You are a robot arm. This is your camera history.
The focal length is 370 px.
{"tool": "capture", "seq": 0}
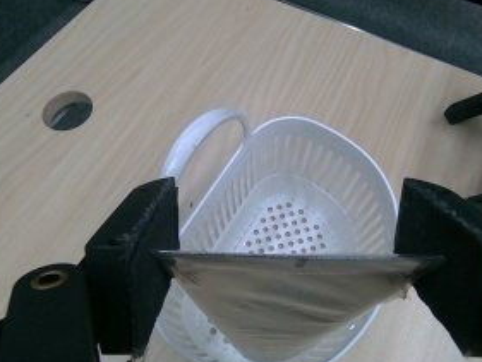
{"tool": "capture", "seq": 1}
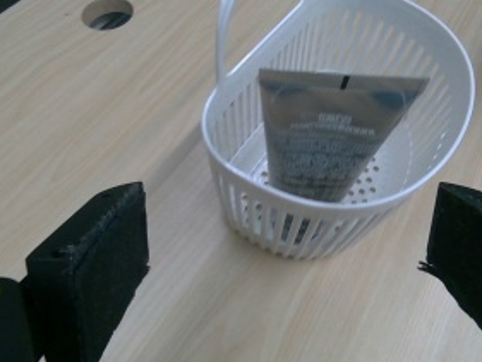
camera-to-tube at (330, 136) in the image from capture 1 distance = 157 mm.
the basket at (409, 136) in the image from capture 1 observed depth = 257 mm.
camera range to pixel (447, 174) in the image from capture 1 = 280 mm.
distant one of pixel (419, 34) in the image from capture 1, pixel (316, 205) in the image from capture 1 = Pixel (419, 34) in the image from capture 1.
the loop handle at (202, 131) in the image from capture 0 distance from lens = 177 mm.
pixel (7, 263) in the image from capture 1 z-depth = 250 mm.
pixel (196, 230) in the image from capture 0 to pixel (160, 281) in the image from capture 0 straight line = 142 mm.
